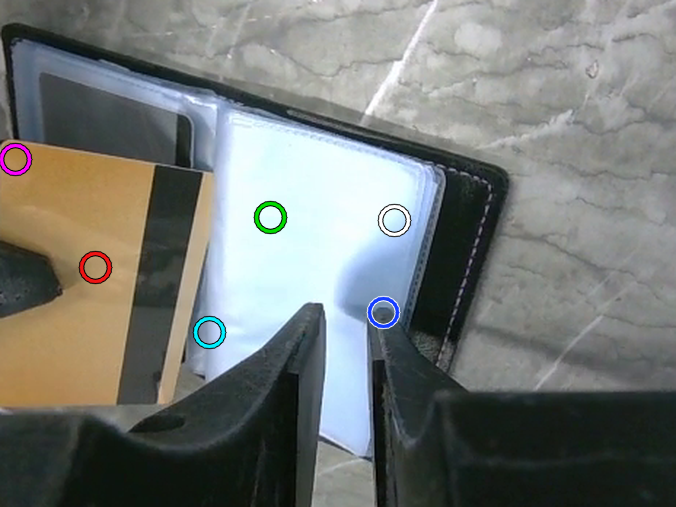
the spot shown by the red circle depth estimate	16.3 centimeters
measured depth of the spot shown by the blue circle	13.9 centimeters
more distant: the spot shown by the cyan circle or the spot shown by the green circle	the spot shown by the cyan circle
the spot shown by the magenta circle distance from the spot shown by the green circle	6.5 centimeters
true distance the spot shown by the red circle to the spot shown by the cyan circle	4.1 centimeters
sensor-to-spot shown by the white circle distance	14.5 centimeters
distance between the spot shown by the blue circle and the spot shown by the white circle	2.4 centimeters
